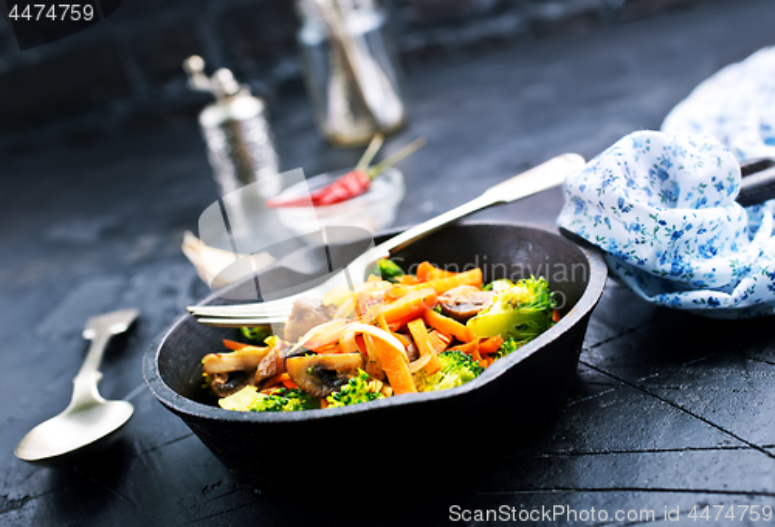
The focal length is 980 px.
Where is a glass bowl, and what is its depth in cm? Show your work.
Location: (347, 211)
Opposite edges: (278, 214), (402, 197)
Size in pixels = sqrt((402 - 278)^2 + (214 - 197)^2) = 125 px
Physical size: about 7.7 cm
Distance from the camera = focal length * physical size / size in pixels = 980 * 7.7 / 125 = 60.4 cm
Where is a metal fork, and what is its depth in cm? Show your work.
Location: (392, 244)
Opposite edges: (206, 324), (582, 157)
Size in pixels = sqrt((582 - 206)^2 + (324 - 157)^2) = 411 px
Physical size: about 19.9 cm
Distance from the camera = focal length * physical size / size in pixels = 980 * 19.9 / 411 = 47.5 cm
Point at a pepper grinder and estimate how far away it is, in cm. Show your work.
Location: (236, 132)
Opposite edges: (197, 56), (265, 197)
Size in pixels = sqrt((265 - 197)^2 + (197 - 56)^2) = 157 px
Physical size: about 11.5 cm
Distance from the camera = focal length * physical size / size in pixels = 980 * 11.5 / 157 = 71.8 cm
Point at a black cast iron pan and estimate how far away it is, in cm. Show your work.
Location: (413, 413)
Opposite edges: (202, 440), (595, 304)
Size in pixels = sqrt((595 - 202)^2 + (440 - 304)^2) = 416 px
Physical size: about 16.8 cm
Distance from the camera = focal length * physical size / size in pixels = 980 * 16.8 / 416 = 39.6 cm
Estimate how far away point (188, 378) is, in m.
0.447
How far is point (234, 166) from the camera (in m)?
0.732
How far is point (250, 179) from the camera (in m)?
0.736
